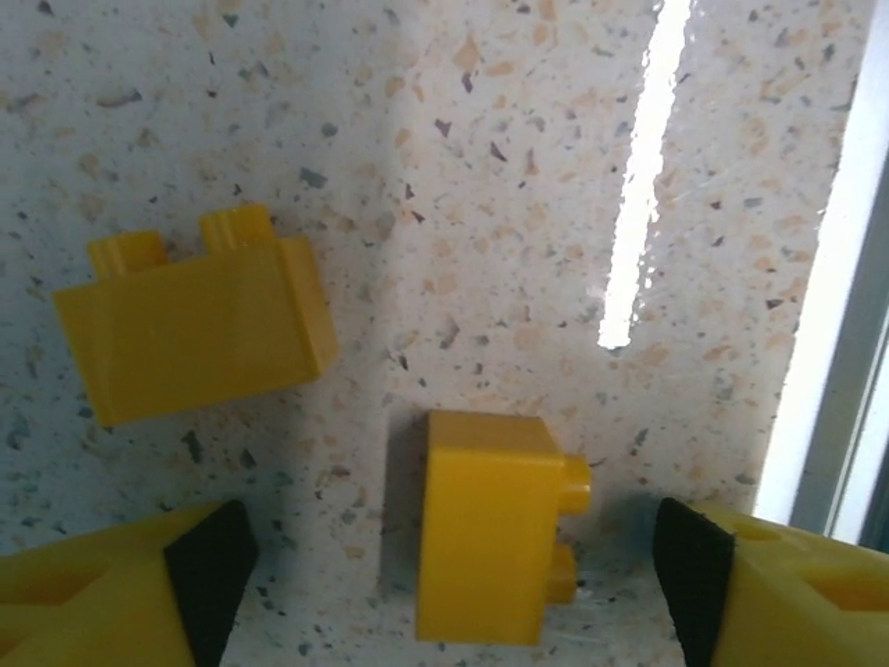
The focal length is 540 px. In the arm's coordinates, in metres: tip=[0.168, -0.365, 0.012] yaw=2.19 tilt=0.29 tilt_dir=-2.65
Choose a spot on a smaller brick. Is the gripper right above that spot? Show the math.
Smaller brick: at (486, 545)
Where the gripper would land: (451, 531)
Error right in the picture: about 0.005 m
Error up in the picture: about 0.007 m, after correcting for the viewing angle (in raw pixels, the point is below the landing spot)
Picture right, in the arm's axes = (cos(yaw), sin(yaw)) = (cos(2.19), sin(2.19)) = (-0.580, 0.814)
Picture up, in the arm's axes = (-sin(yaw), cos(yaw)) = (-0.814, -0.580)
Move = error right * picture right + error up * picture up = 0.005 * (-0.580, 0.814) + 0.007 * (-0.814, -0.580) = (-0.009, 0.000) m
Target = tip + move = (0.168, -0.365) + (-0.009, 0.000) = (0.159, -0.365) m
Distance to move = sqrt((-0.009)^2 + 0.000^2) = 0.009 m
Lined up (within 0.02 m)? 0.009 < 0.02, so yes
